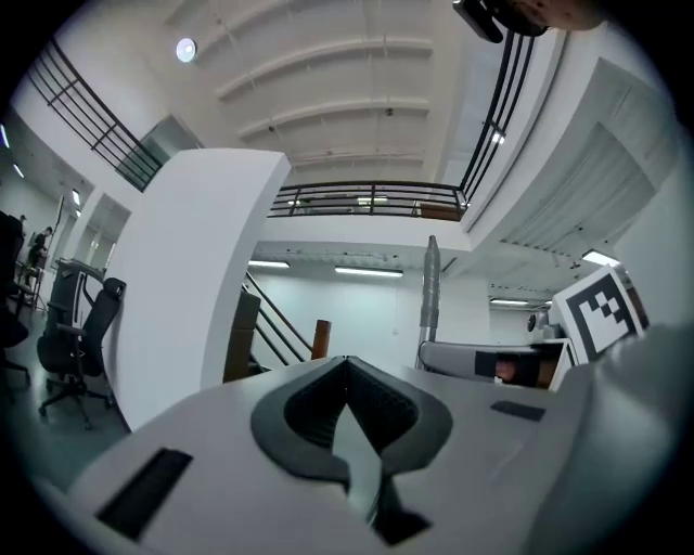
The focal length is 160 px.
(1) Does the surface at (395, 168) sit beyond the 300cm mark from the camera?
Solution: yes
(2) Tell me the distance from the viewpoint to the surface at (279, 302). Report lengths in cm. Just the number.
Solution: 340.9
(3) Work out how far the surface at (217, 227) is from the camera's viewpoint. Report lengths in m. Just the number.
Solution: 0.594
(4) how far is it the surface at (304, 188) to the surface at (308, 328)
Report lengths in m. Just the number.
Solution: 2.747
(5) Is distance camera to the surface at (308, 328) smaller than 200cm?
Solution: no
